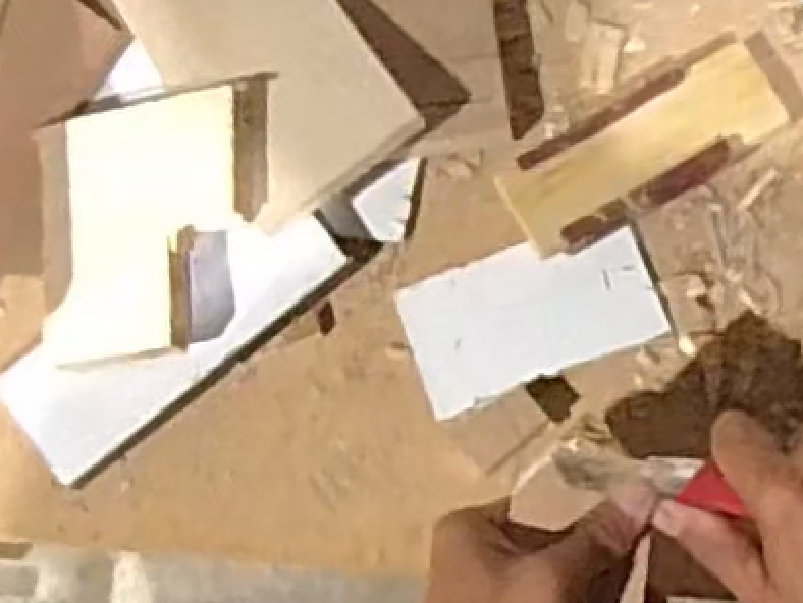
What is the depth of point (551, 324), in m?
0.625
